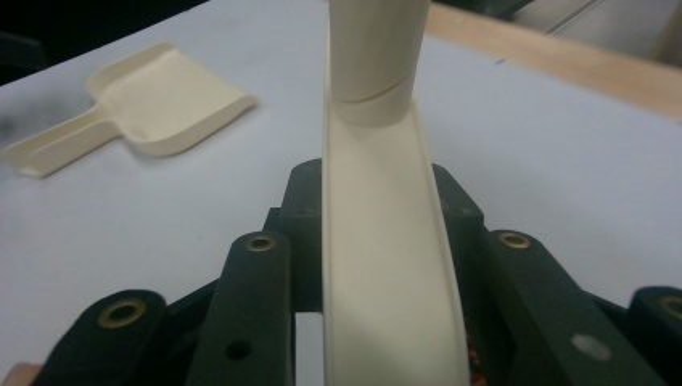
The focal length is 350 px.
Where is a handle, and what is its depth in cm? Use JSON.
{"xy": [49, 150], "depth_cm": 27.6}
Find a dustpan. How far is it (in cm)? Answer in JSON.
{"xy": [166, 102], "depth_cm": 33.2}
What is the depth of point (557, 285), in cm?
6.0
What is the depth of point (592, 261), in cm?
18.2
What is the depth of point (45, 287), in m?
0.21
